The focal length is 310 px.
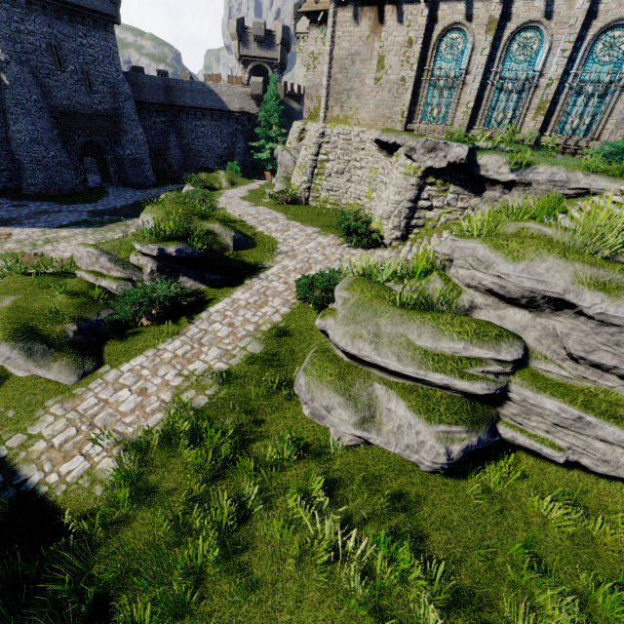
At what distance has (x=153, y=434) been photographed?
5762 millimetres

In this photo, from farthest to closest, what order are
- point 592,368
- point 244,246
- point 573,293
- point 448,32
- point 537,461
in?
1. point 448,32
2. point 244,246
3. point 537,461
4. point 592,368
5. point 573,293

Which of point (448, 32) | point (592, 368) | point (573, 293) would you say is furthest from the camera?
point (448, 32)

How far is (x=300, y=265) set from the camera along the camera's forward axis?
11805 millimetres

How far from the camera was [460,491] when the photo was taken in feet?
18.3

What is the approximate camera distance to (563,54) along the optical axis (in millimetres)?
12570

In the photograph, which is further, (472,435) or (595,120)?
(595,120)

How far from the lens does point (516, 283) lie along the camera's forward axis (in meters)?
5.21

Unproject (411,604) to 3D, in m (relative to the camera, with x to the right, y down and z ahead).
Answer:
(1.35, 3.96, 4.22)

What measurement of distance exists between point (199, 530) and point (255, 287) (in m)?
7.07

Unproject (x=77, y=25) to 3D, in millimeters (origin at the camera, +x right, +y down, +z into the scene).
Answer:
(-20374, -24864, 27109)

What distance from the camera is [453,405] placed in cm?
506

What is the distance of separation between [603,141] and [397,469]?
15068 mm

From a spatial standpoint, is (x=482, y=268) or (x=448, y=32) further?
(x=448, y=32)

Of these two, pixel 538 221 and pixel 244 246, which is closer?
pixel 538 221

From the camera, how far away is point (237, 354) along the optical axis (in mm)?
7742

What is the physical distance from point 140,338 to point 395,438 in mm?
6592

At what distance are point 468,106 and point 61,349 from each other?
18.4 m

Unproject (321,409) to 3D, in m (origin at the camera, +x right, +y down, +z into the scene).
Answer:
(0.16, 1.68, 5.40)

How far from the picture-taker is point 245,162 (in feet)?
130

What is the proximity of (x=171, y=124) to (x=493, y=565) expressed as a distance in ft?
156

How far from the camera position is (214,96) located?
36.7 metres

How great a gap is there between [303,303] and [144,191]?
31.0 metres
